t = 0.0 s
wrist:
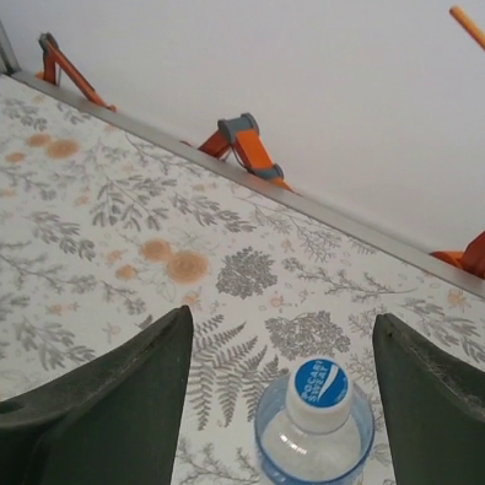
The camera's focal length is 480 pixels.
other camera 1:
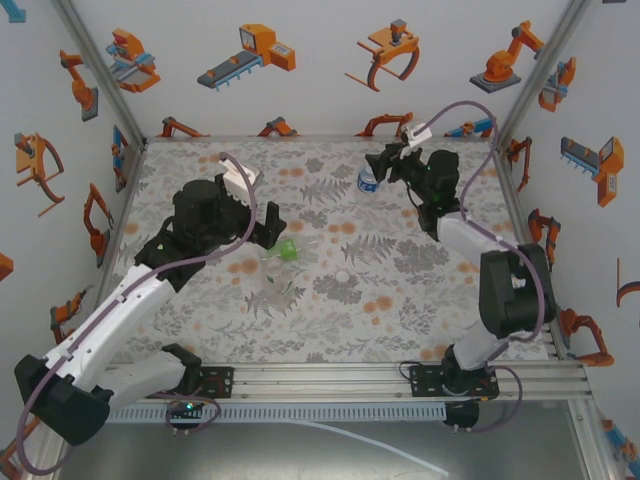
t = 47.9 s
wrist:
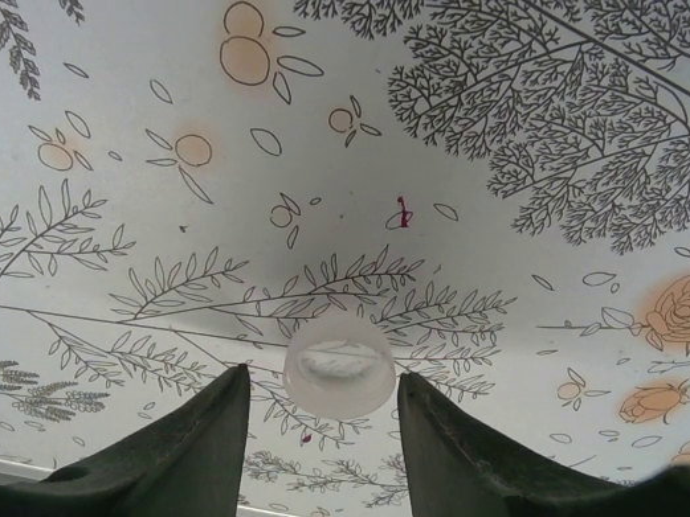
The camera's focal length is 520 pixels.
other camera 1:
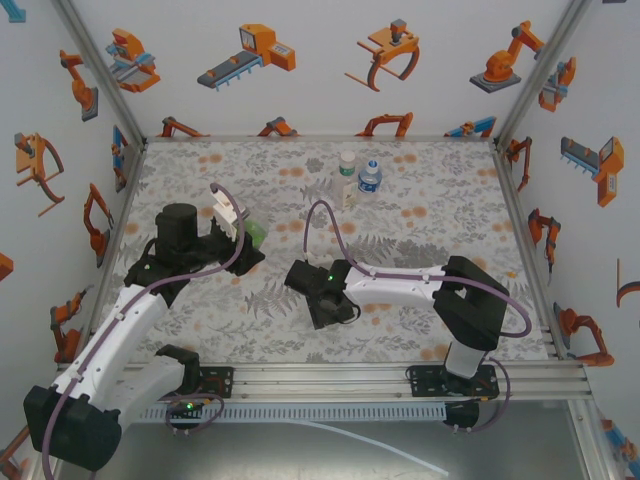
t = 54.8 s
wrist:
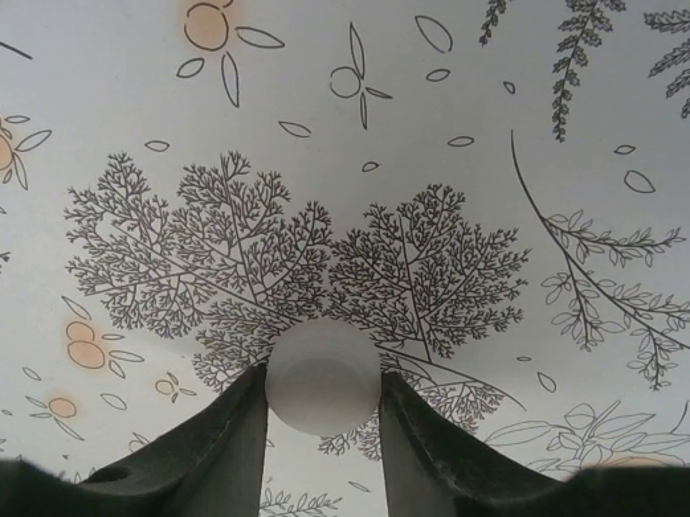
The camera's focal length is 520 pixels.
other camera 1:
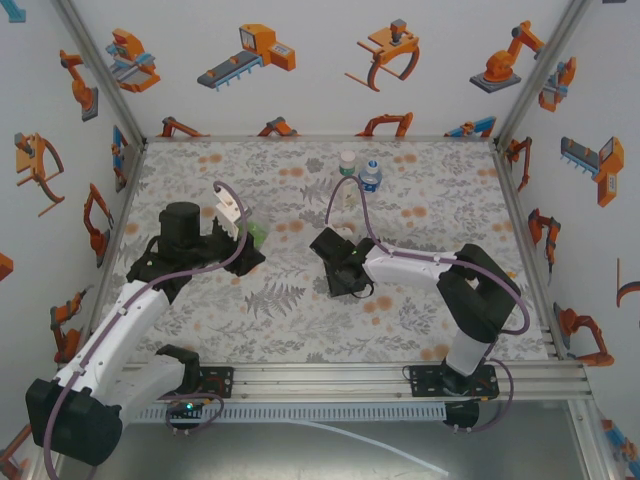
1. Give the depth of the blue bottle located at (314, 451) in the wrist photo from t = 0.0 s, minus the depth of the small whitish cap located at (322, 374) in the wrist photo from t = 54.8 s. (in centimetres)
10
